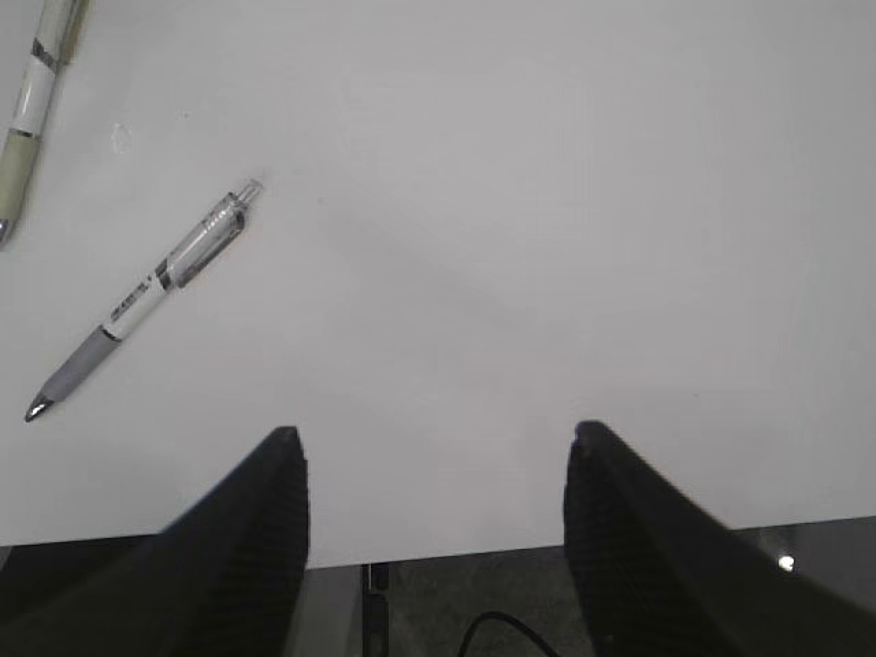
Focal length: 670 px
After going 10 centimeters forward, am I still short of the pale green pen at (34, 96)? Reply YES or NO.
YES
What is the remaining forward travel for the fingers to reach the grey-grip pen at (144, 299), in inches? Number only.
7.3
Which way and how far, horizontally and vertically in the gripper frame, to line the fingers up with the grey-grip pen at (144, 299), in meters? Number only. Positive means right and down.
-0.129, 0.053
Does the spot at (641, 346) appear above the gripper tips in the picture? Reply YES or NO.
YES
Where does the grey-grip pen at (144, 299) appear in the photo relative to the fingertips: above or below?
above
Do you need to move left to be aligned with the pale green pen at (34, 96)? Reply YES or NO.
YES
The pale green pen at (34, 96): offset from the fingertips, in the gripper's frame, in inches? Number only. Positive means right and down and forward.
-6.7, -1.3, 8.4
